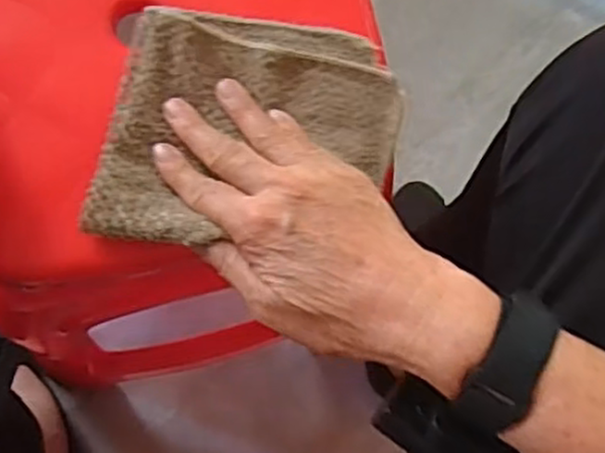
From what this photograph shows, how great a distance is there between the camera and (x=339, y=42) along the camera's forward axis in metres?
0.432

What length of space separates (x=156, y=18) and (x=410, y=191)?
1.766ft

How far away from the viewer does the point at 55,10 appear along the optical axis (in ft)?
1.403

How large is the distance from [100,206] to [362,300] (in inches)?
5.79

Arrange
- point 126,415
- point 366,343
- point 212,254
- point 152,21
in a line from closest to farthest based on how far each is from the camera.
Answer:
point 366,343
point 212,254
point 152,21
point 126,415

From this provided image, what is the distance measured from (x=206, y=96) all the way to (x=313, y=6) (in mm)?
94

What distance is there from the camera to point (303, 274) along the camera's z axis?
0.339 metres

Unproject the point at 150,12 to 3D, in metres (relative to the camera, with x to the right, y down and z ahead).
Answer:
(-0.089, -0.125, 0.412)

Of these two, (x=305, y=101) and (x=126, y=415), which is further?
(x=126, y=415)

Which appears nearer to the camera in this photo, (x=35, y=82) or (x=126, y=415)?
(x=35, y=82)

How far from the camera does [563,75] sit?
0.444 meters

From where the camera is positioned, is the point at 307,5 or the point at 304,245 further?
the point at 307,5

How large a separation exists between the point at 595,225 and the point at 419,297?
130 mm

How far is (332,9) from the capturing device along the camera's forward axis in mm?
446

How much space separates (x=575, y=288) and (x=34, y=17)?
0.350m

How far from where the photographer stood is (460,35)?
37.81 inches

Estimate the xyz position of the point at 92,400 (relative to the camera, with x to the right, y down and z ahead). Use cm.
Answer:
(-22.9, 19.0, 79.4)

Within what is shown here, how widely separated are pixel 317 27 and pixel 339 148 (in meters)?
0.080

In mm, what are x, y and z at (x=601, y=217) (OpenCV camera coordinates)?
(159, -5, 403)

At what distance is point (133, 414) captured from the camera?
80.6 cm

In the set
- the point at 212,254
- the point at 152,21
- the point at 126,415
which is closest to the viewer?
the point at 212,254

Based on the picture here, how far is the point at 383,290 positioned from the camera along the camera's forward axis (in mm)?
336

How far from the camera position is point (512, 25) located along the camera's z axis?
0.983 meters
